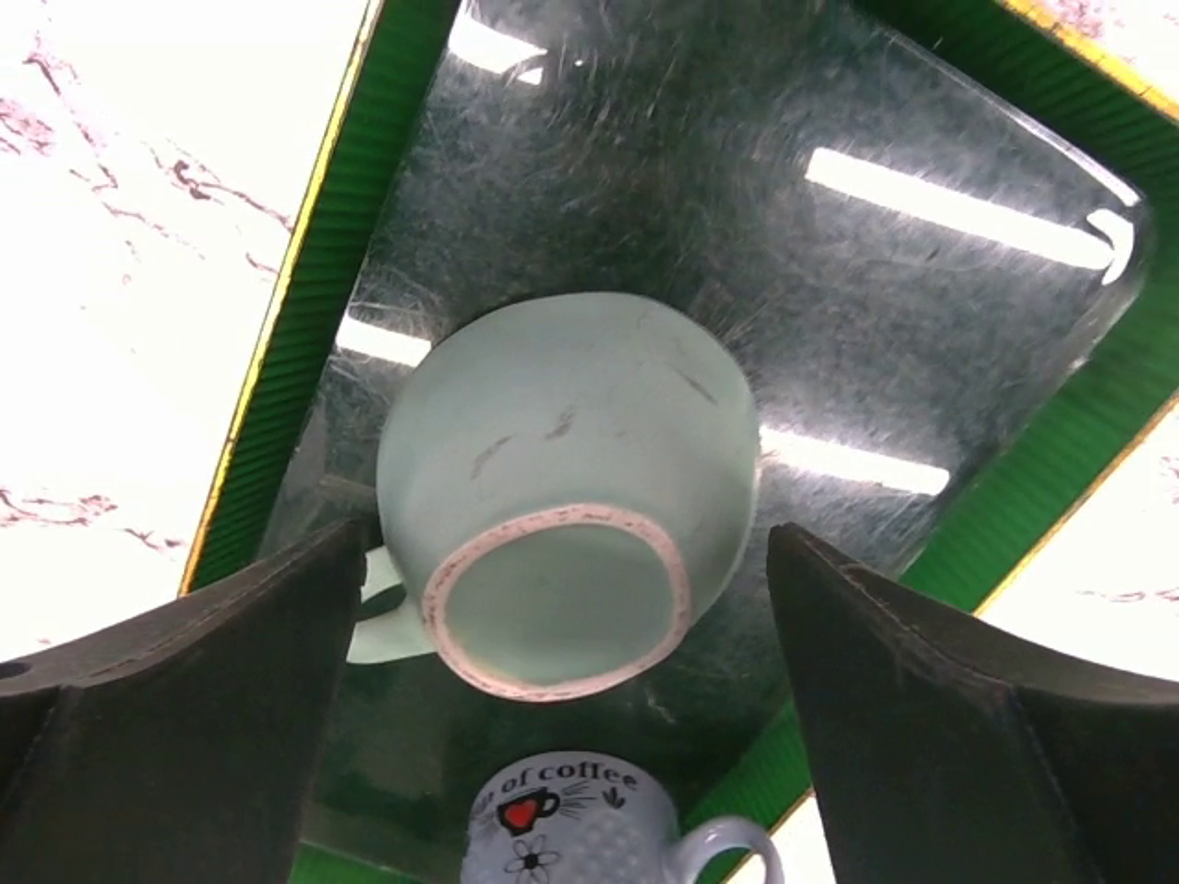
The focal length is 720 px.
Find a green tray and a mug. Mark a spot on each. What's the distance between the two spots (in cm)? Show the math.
Green tray: pixel (1078, 433), depth ≈ 16.9 cm
Mug: pixel (566, 459), depth ≈ 12.0 cm
Offset in the image plane ≈ 11.9 cm
Depth offset = 16.9 - 12.0 = 4.9 cm
Distance = sqrt(offset in the image plane^2 + depth offset^2) = sqrt(11.9^2 + 4.9^2) = 12.9 cm
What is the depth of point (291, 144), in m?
0.157
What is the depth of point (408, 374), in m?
0.177
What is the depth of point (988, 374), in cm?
17.4
